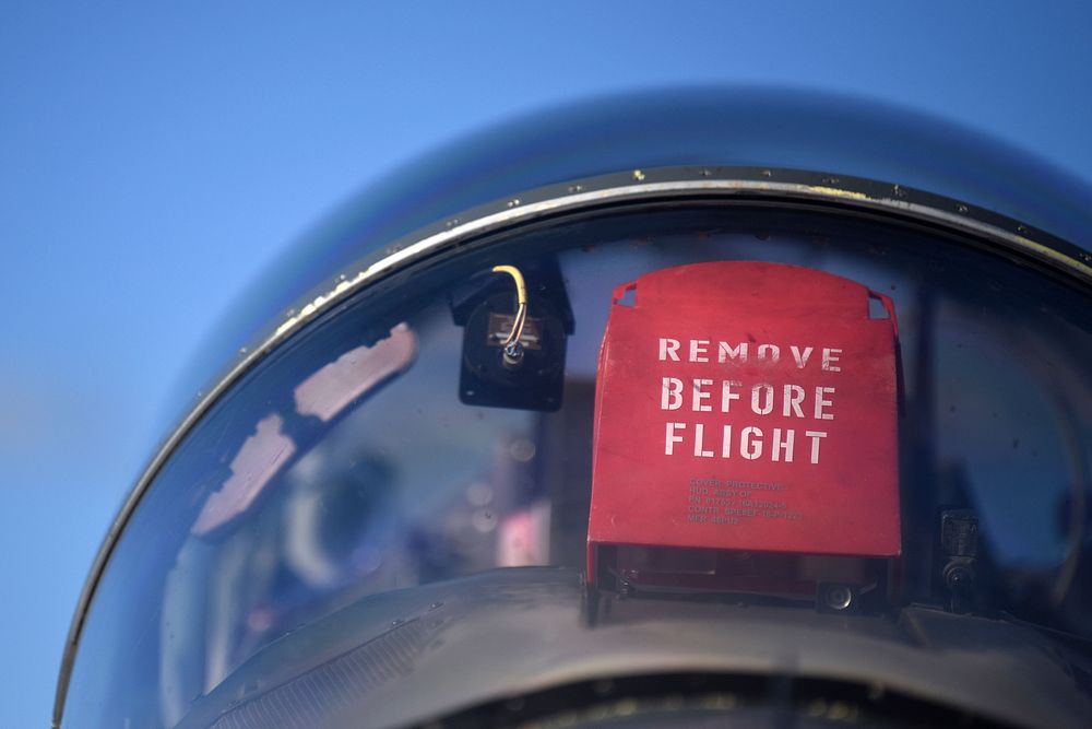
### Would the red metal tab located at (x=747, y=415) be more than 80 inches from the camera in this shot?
No

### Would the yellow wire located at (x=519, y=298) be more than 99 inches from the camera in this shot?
No

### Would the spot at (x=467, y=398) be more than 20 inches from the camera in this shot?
Yes

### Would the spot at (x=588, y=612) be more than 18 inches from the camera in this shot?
Yes

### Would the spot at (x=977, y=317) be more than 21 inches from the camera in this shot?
Yes

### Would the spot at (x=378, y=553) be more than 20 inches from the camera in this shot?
Yes

